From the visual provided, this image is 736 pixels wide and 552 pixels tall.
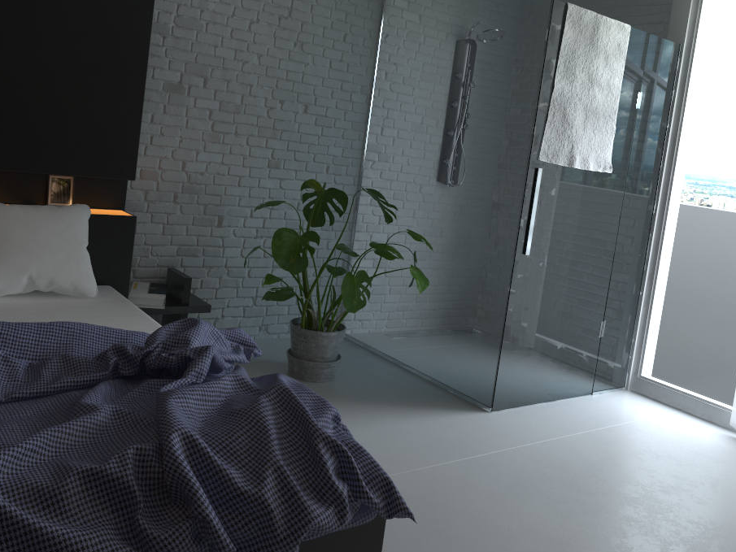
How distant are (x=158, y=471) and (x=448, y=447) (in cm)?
193

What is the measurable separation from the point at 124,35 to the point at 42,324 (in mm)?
1820

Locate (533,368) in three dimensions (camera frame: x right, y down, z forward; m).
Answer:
(0.88, 0.49, 3.89)

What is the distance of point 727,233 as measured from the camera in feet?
13.1

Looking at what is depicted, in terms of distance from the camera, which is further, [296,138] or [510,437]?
[296,138]

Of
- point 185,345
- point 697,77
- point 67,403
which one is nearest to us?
point 67,403

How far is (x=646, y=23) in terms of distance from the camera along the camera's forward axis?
4353 millimetres

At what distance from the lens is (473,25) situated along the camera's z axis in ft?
12.5

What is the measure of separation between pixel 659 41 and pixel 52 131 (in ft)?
10.7

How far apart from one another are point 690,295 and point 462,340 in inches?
55.7

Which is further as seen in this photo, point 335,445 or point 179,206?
point 179,206

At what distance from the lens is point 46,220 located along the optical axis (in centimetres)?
314

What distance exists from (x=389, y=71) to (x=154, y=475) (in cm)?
339

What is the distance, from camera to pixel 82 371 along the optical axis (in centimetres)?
206

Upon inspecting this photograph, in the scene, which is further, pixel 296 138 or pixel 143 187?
pixel 296 138

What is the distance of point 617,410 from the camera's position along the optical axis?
406cm

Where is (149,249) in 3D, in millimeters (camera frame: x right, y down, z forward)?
(-1193, -145, 3946)

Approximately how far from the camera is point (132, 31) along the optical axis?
3.43 metres

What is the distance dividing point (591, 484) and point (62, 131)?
2845 mm

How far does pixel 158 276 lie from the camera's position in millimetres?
4017

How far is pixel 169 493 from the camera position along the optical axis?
152 centimetres

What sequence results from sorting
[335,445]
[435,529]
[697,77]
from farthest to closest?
1. [697,77]
2. [435,529]
3. [335,445]

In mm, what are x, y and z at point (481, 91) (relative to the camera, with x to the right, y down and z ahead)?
(609, -992, 3780)
